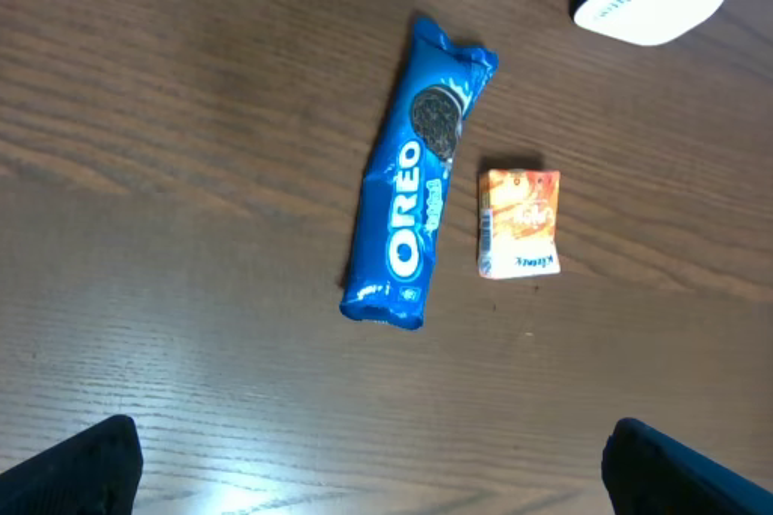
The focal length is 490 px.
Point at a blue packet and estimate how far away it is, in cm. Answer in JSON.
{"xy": [448, 74], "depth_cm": 31.0}
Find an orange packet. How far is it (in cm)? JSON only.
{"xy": [519, 190], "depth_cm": 33.1}
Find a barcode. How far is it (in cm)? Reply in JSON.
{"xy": [484, 213], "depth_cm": 33.8}
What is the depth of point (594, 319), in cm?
39.4
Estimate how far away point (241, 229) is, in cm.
31.1
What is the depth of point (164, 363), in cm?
30.5
